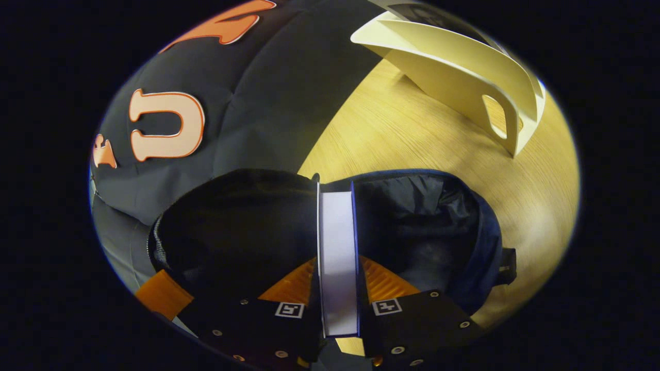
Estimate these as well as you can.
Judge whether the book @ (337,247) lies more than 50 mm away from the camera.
Yes.
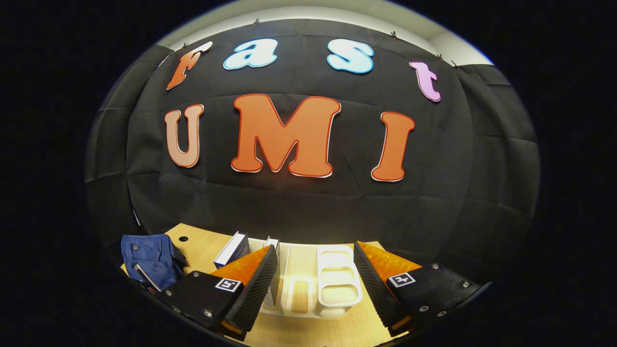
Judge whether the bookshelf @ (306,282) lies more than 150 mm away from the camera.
Yes.
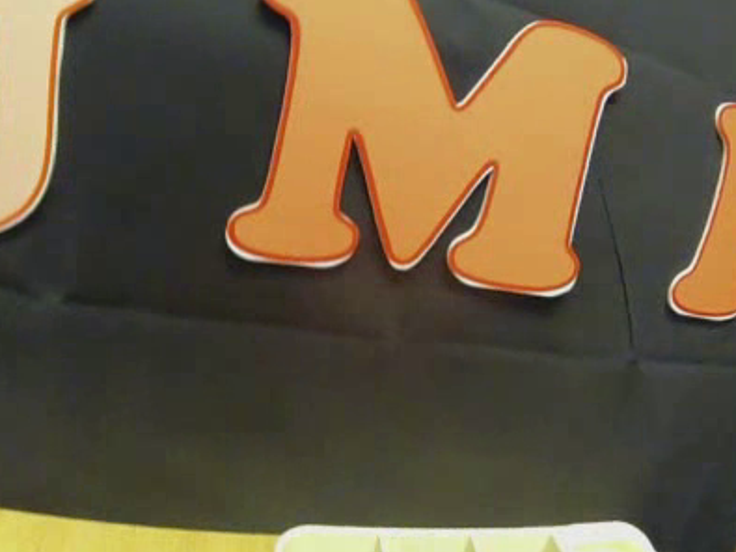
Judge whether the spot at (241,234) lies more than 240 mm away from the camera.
Yes.
